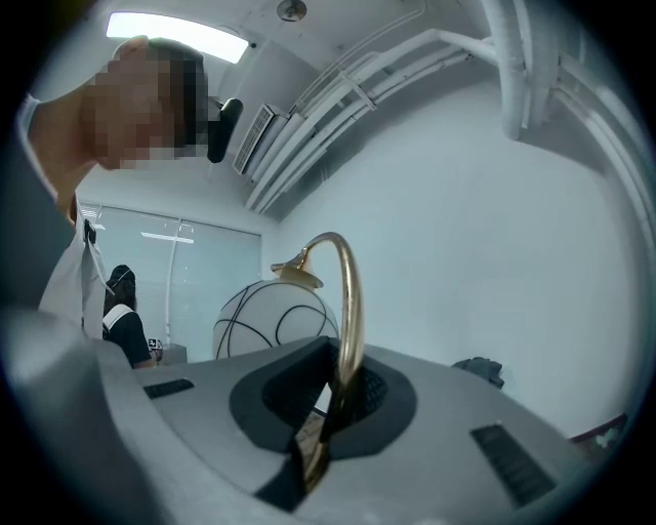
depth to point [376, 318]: 40.9 inches.
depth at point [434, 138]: 33.4 inches.
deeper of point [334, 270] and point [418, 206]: Point [334, 270].
